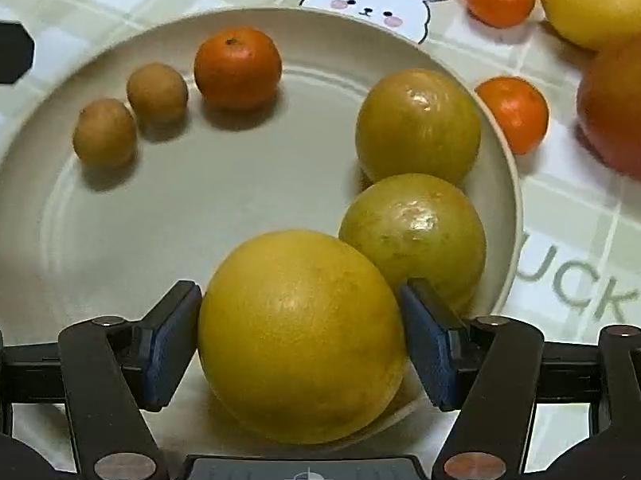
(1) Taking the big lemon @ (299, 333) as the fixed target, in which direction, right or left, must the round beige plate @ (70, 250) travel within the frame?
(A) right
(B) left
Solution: A
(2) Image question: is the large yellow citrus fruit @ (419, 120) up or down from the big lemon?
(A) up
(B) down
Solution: A
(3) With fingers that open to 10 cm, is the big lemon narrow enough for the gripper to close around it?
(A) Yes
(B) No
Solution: A
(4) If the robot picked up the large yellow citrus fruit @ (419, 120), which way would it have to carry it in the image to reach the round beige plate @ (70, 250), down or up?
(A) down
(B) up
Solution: A
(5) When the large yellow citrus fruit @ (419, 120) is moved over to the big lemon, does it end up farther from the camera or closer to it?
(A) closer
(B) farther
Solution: A
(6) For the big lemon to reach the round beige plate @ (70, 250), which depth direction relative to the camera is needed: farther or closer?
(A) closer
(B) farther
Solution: B
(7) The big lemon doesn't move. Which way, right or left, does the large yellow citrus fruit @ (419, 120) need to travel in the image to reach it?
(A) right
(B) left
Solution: B
